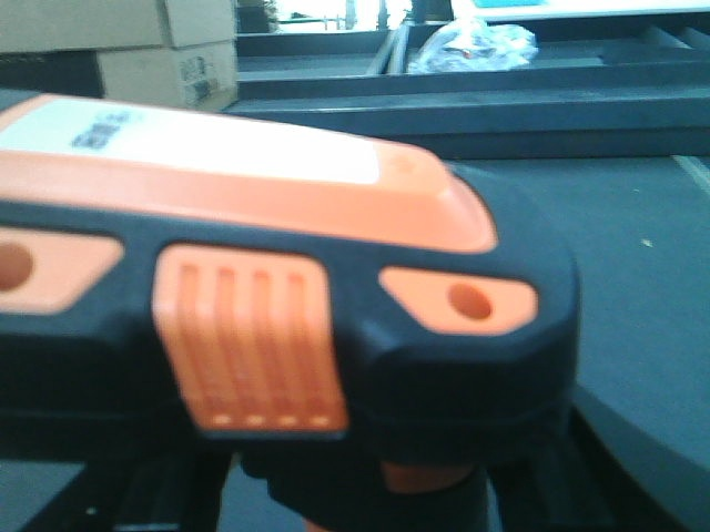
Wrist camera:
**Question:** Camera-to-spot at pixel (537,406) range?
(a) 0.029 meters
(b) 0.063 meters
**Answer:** b

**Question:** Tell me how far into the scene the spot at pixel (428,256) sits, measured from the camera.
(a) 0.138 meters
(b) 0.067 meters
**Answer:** b

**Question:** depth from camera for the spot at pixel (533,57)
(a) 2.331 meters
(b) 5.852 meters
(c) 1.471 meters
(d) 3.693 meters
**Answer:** c

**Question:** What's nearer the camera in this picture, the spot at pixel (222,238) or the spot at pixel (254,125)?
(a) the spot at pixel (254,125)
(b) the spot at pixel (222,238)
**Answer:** b

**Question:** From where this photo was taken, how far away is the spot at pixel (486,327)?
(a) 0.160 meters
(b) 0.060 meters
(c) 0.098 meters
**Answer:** b

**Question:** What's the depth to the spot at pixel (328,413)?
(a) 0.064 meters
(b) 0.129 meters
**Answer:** a

